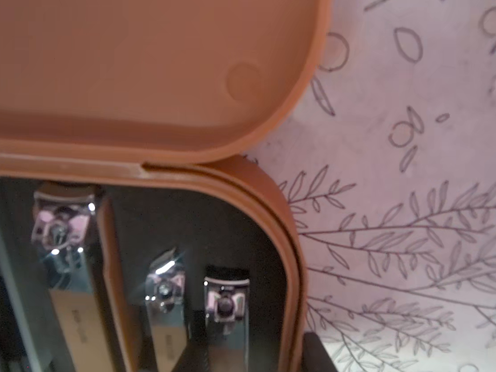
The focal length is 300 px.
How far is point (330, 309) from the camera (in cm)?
9.7
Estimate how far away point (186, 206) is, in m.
0.08
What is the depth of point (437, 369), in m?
0.10
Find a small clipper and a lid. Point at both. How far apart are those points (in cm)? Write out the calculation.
Small clipper: pixel (225, 293), depth ≈ 8.2 cm
Lid: pixel (112, 41), depth ≈ 6.8 cm
Difference across the image ≈ 6.3 cm
Depth difference = 8.2 - 6.8 = 1.4 cm
Total distance = √(difference across the image² + depth difference²) = √(6.3² + 1.4²) = 6.5 cm
